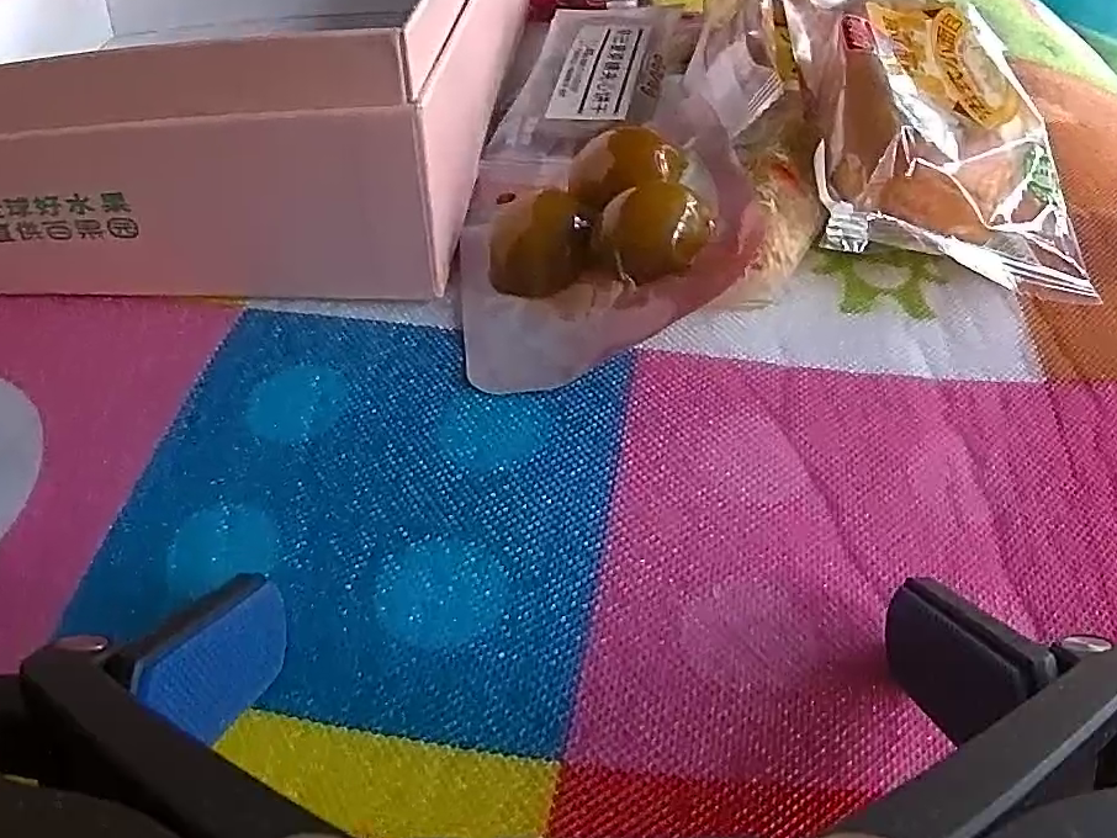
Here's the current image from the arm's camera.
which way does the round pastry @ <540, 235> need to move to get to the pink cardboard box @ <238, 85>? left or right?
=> left
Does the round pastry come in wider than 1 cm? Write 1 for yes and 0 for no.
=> 1
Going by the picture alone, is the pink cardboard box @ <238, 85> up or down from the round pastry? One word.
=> up
